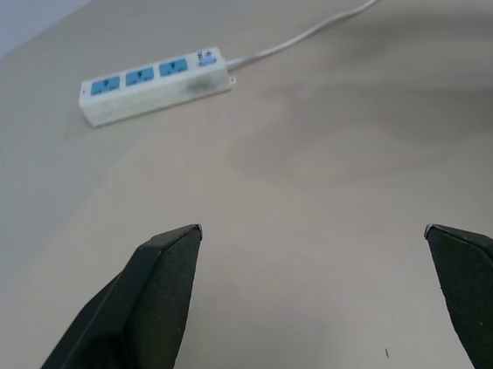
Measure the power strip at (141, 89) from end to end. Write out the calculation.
True size: about 15.7 cm
Opposite edges: (80, 106), (226, 66)
Apparent size = sqrt((226 - 80)^2 + (106 - 66)^2) = 151 px
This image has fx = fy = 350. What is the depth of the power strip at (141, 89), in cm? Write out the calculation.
Depth = focal length * true size / apparent size = 350 * 15.7 / 151 = 36.4 cm
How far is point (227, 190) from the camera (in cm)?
28.8
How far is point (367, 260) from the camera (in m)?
0.235
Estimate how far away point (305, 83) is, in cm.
37.4
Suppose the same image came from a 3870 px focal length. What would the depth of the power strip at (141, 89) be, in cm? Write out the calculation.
Depth = focal length * true size / apparent size = 3870 * 15.7 / 151 = 402.4 cm
